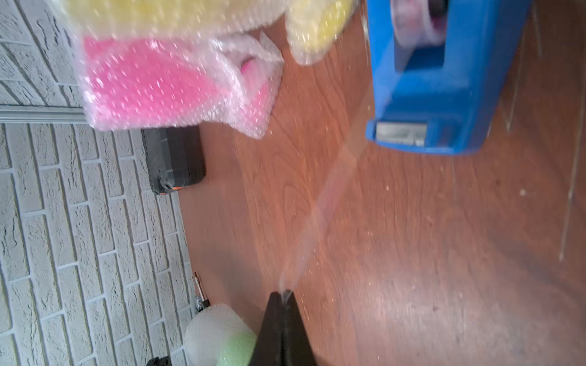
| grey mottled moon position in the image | Not in view |
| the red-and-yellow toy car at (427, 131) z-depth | Red-and-yellow toy car not found |
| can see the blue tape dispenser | Yes |
